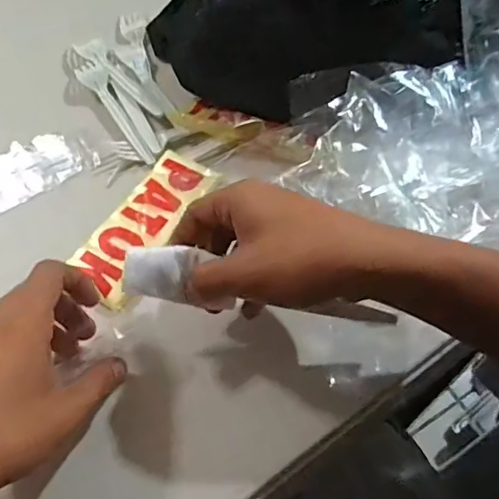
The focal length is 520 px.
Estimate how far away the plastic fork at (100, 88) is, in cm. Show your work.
Endpoints: (81, 67), (155, 161)
True size ≈ 10.4 cm
Size in pixels = √((155 - 81)² + (161 - 67)²) = 120 px
Distance = focal length × true size / size in pixels = 520 × 10.4 / 120 = 45.1 cm
